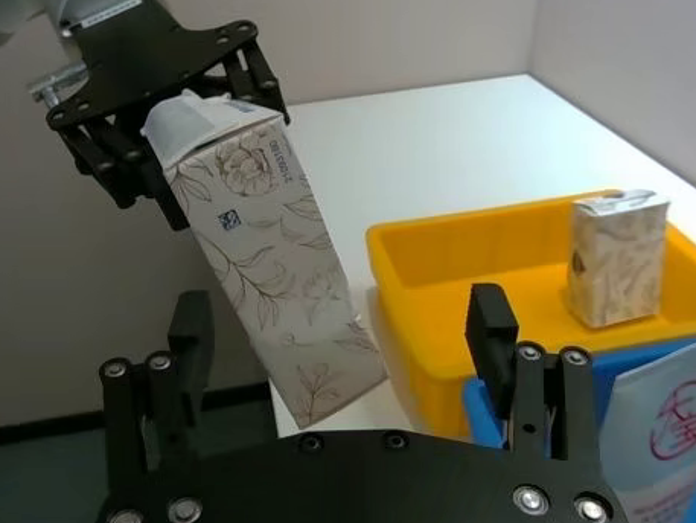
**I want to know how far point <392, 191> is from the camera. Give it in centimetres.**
70.7 centimetres from the camera.

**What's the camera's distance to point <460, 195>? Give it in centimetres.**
It's 68.4 centimetres away.

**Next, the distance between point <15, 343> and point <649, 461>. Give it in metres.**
It comes to 1.142 metres.

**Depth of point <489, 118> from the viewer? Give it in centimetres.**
Its depth is about 84.2 centimetres.

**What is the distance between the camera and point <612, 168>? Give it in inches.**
Roughly 27.6 inches from the viewpoint.

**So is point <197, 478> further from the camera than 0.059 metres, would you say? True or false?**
true

